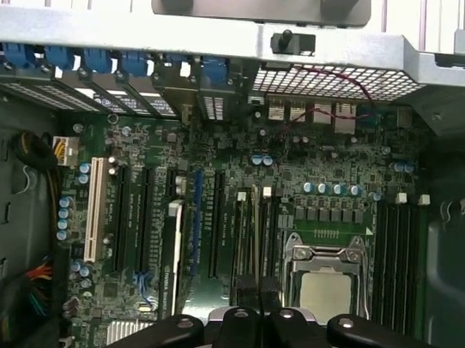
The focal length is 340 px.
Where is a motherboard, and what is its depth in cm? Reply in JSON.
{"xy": [177, 212], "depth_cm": 22.7}
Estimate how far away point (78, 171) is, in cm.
29.1
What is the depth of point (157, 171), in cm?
29.4
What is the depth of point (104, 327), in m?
0.287
